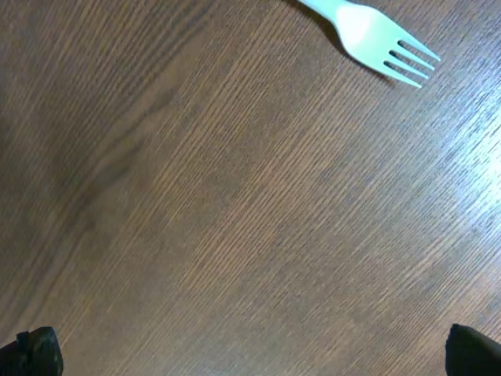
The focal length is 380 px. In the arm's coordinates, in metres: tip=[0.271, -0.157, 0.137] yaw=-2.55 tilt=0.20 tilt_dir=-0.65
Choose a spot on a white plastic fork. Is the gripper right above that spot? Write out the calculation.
White plastic fork: at (372, 36)
Spot straight below the gripper: (259, 209)
Gap right in the image ≈ 0.059 m
Gap up in the image ≈ 0.099 m
Image right, in the arm's axes = (cos(yaw), sin(yaw)) = (cos(-2.55), sin(-2.55)) = (-0.830, -0.558)
Image up, in the arm's axes = (-sin(yaw), cos(yaw)) = (0.558, -0.830)
Move = gap right * image right + gap up * image up = 0.059 * (-0.830, -0.558) + 0.099 * (0.558, -0.830) = (0.006, -0.115) m
Goal = tip + move = (0.271, -0.157) + (0.006, -0.115) = (0.277, -0.272) m
Length of the move = sqrt(0.006^2 + (-0.115)^2) = 0.115 m
Lined up (within 0.02 m)? 0.115 >= 0.02, so no
